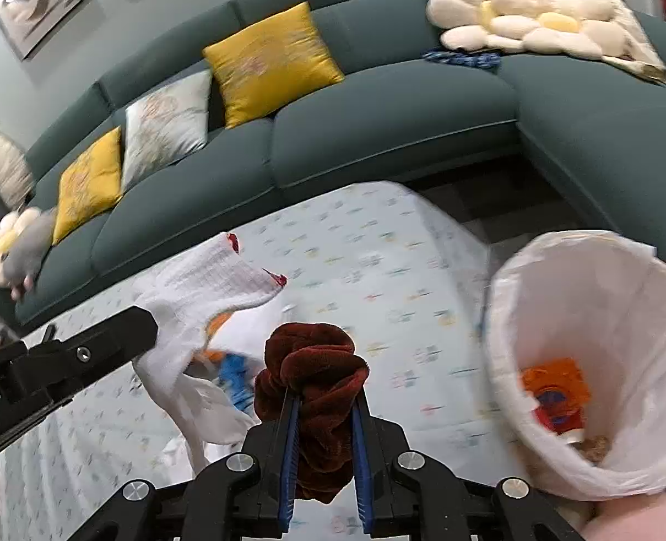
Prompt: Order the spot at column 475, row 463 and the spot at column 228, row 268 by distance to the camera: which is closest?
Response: the spot at column 228, row 268

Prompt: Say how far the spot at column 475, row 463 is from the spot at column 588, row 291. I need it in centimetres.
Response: 25.4 centimetres

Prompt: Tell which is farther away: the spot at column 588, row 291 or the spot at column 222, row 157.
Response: the spot at column 222, row 157

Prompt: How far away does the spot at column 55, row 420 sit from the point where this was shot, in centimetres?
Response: 39.5 centimetres

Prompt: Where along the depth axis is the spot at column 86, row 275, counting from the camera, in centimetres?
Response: 98.7 centimetres

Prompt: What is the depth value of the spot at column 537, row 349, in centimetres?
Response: 37.9 centimetres

